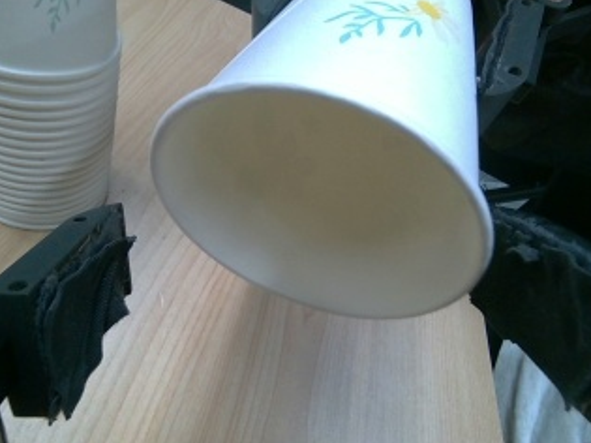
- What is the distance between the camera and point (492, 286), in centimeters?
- Depth: 9.1 centimeters.
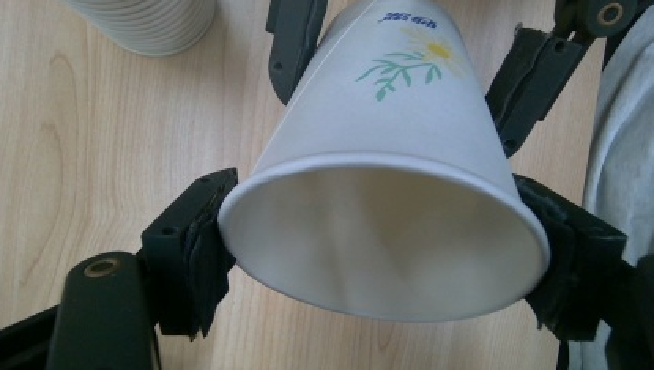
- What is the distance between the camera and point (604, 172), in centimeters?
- Depth: 24.0 centimeters.
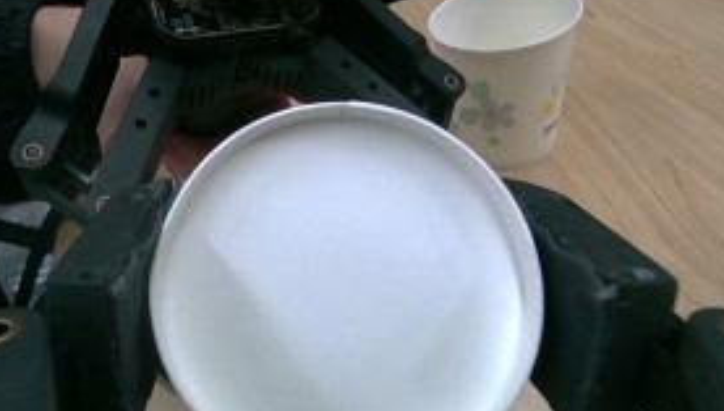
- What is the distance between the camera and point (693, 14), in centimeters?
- Depth: 40.2 centimeters.
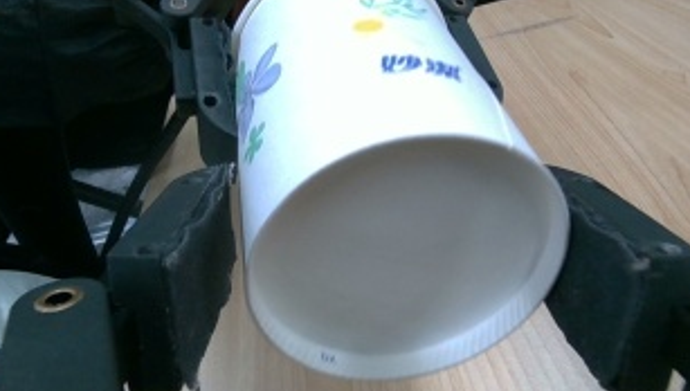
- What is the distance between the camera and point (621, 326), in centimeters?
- Depth: 7.0 centimeters.
